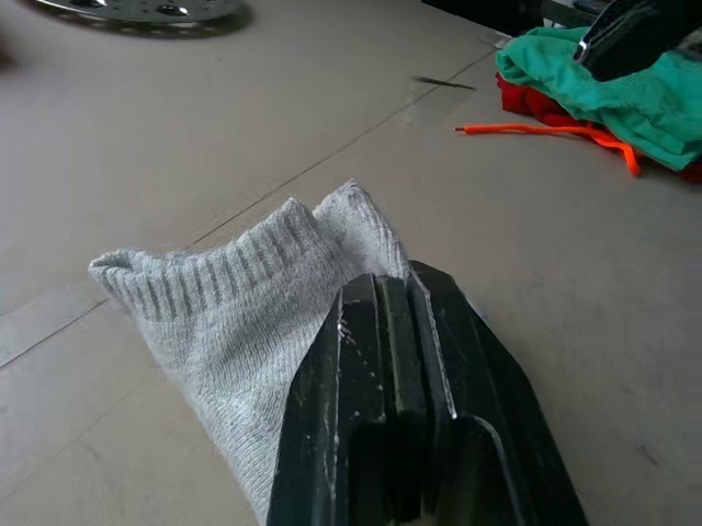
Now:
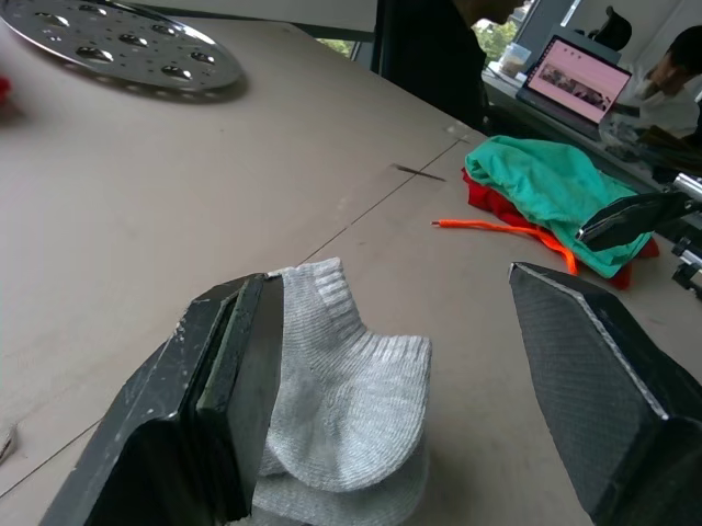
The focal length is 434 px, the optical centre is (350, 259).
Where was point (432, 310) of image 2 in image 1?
[456, 215]
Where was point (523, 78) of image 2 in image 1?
out of view
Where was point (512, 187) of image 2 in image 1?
[552, 80]
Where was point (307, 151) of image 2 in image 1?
[315, 72]
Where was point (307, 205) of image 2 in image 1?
[313, 122]
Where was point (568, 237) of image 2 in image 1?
[625, 127]
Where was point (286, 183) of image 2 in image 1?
[290, 103]
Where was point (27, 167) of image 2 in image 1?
[17, 109]
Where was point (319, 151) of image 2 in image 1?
[328, 71]
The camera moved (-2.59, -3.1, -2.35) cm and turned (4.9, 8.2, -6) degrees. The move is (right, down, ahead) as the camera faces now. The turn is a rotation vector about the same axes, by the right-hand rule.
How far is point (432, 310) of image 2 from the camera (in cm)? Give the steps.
In image 1: (456, 215)
Lens distortion: small
Without the rotation = (456, 215) rotated by (-4.9, -8.2, 6) degrees = (394, 261)
Disparity in y = 261 - 310 = -49 px
Pixels from centre = 261 - 259 = 2 px
Depth = (focal length * move down - pixels from centre * move ahead) / disparity = (434 * (-3.1) - 2 * (-2.35)) / (-49) = (-1345.4 - (-4.7)) / (-49) = -1340.7 / (-49) = 27.4 cm
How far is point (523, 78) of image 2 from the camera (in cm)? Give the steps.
In image 1: out of view, so can't triangulate
Depth ≈ 144.4 cm
